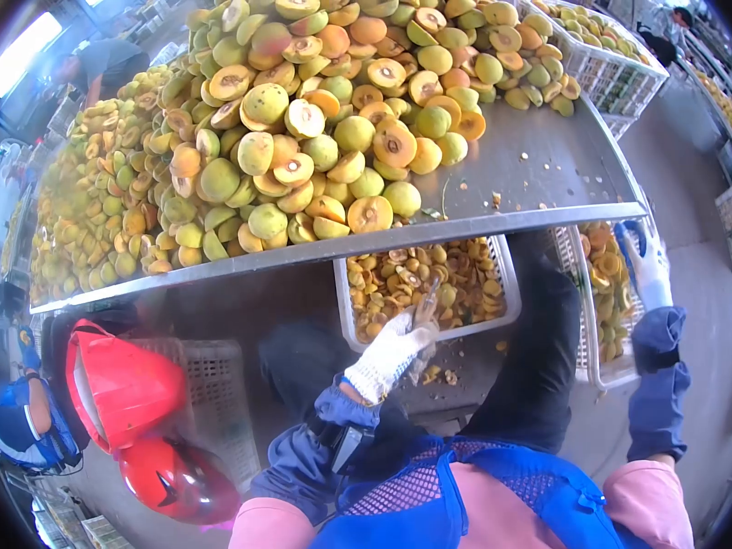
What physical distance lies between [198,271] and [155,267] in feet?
0.361

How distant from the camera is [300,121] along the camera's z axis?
34.5cm

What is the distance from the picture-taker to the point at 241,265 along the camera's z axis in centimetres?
40.6

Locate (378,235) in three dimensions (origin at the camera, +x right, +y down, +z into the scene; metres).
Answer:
(0.017, -0.054, 0.388)

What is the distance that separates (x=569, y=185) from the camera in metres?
0.409

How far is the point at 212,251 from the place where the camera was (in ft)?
1.351

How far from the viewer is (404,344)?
12.92 inches

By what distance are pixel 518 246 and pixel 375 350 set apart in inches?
27.89

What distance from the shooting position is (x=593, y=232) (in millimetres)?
661

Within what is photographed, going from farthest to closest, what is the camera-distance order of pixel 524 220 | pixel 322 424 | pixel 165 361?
pixel 165 361 > pixel 524 220 > pixel 322 424

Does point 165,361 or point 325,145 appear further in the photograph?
point 165,361

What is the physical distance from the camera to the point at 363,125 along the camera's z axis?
0.386m

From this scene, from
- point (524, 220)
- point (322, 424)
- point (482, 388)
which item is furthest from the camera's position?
point (482, 388)

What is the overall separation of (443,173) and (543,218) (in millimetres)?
195

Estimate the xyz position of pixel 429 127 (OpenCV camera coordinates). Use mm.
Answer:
(104, -242, 411)

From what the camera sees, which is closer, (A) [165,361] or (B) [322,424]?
(B) [322,424]

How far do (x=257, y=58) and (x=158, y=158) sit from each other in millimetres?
324

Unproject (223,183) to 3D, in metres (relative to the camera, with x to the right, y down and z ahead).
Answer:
(-0.210, -0.132, 0.361)

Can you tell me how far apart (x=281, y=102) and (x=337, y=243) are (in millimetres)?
222

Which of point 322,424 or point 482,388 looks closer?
point 322,424

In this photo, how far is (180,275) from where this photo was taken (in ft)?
1.394

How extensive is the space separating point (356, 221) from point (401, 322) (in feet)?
0.533

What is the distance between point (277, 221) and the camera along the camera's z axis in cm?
38.4
